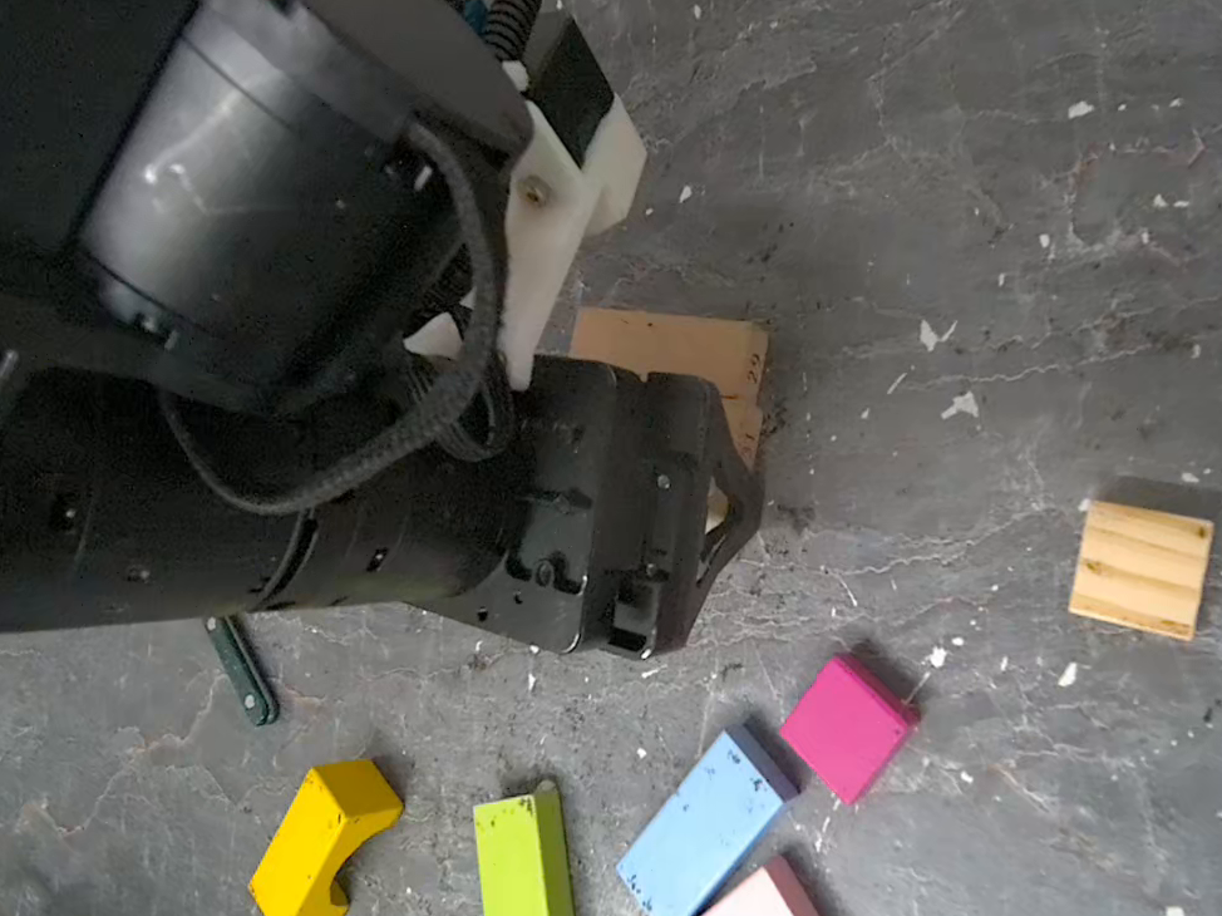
Counting the small tan cube at (1141, 552) and the light blue block at (730, 798), how many lie further left in the image than the light blue block at (730, 798): none or one? Answer in JSON. -> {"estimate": "none"}
To make the yellow block at (345, 803) bump the small tan cube at (1141, 552) by a sideways shove, should the shove go rightward or leftward, as the camera sees it? Answer in JSON. -> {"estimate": "rightward"}
In a y-up frame laid over the photo, is the y component of the offset vector from the small tan cube at (1141, 552) toward the light blue block at (730, 798) positive or negative? Answer in JSON. -> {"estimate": "negative"}
If the picture were mirrored top-to-bottom, would the small tan cube at (1141, 552) then sit nearer the bottom edge than the light blue block at (730, 798)? Answer in JSON. -> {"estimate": "yes"}
If one sentence says the yellow block at (345, 803) is not left of centre and another says the yellow block at (345, 803) is not right of centre, which sentence is correct, the first or the second? Answer in JSON. -> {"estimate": "the second"}
Pulled directly away from the camera, would the yellow block at (345, 803) lead the way ahead of the small tan cube at (1141, 552)? Answer in JSON. -> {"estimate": "yes"}
